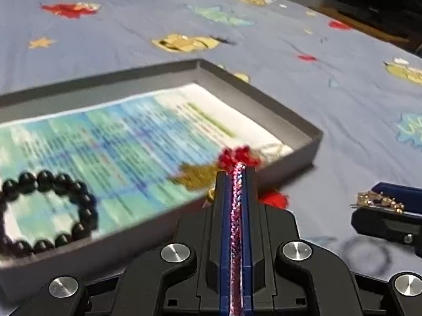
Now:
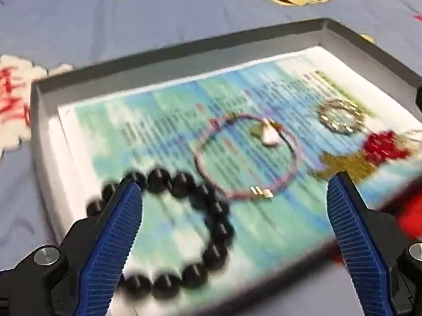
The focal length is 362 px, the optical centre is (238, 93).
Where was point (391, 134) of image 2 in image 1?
[246, 148]
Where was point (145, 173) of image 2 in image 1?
[35, 174]
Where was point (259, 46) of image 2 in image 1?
[138, 83]
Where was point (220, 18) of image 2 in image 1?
[113, 63]
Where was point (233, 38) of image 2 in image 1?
[114, 75]
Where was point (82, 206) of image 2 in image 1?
out of view
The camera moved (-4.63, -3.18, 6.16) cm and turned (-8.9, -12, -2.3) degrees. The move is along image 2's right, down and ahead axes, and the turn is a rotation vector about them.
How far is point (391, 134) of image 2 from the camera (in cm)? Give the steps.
In image 1: (246, 148)
Lens distortion: too large to triangulate
Depth ≈ 27.3 cm
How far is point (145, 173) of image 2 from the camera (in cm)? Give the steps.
In image 1: (35, 174)
Lens distortion: too large to triangulate
Depth ≈ 21.9 cm
